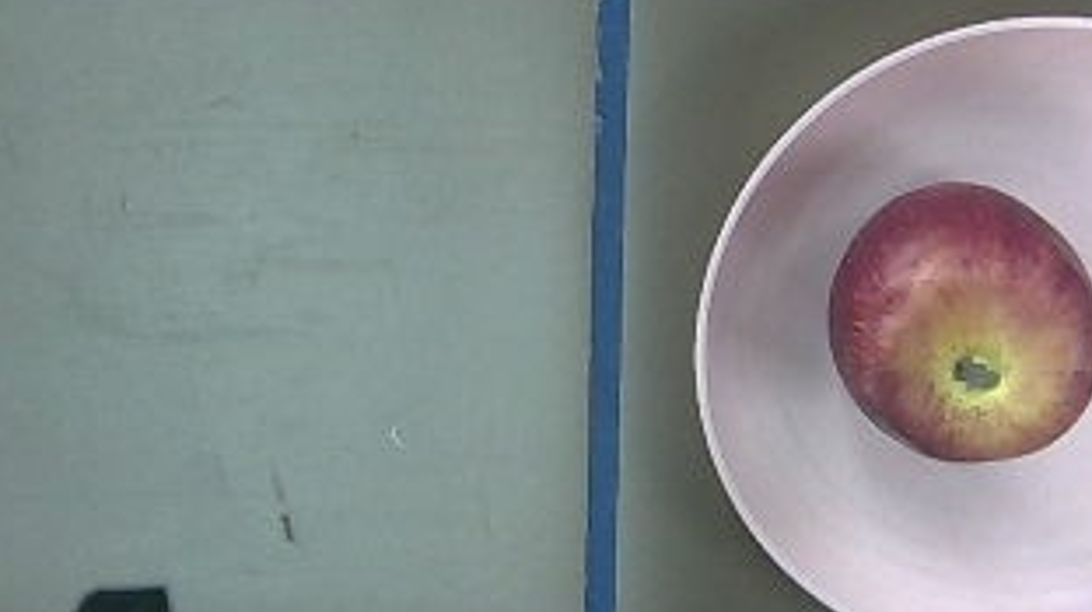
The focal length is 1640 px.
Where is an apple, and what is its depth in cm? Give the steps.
Pixel: (964, 309)
Endpoints: (967, 183), (967, 459)
Size in pixels = 459 - 183 = 276 px
Actual size ~ 7.6 cm
Depth = focal length * actual size / size in pixels = 1640 * 7.6 / 276 = 45.2 cm
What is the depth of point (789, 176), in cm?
47.9
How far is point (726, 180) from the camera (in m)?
0.500
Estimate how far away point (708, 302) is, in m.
0.478
